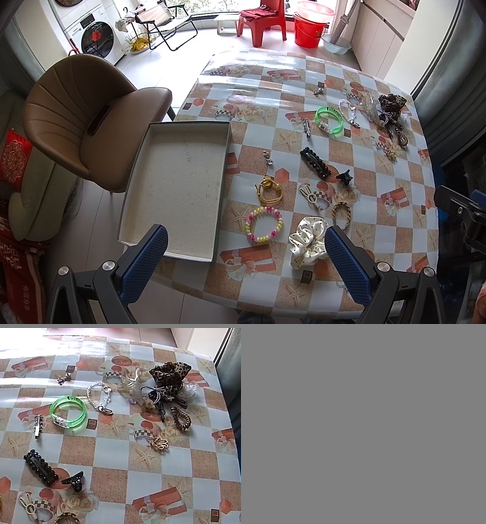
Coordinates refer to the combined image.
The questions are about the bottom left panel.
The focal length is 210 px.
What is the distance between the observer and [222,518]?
1.191 feet

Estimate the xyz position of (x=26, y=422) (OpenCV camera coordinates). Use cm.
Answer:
(-20.1, -1.1, 43.2)

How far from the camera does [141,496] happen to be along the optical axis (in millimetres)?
371

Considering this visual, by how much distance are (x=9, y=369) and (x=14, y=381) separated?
0.055 meters

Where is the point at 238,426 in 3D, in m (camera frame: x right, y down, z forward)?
(0.415, -0.018, 0.672)

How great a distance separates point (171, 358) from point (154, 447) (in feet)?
0.974

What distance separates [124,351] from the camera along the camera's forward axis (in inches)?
22.88

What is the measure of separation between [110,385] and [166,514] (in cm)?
31.7

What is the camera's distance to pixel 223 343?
1.982 ft

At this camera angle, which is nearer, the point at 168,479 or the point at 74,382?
the point at 168,479

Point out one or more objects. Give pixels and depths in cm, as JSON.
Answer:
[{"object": "tabletop", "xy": [158, 476], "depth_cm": 39.8}, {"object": "leopard scrunchie", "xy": [170, 373], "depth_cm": 50.1}]

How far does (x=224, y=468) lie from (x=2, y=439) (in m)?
0.481

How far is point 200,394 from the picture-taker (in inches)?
21.01

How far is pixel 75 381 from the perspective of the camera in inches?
20.04

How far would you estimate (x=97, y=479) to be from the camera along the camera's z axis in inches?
14.93

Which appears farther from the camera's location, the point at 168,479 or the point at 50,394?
the point at 50,394

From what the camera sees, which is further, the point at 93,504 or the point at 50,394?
the point at 50,394

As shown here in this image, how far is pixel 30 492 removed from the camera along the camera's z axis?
1.148 feet
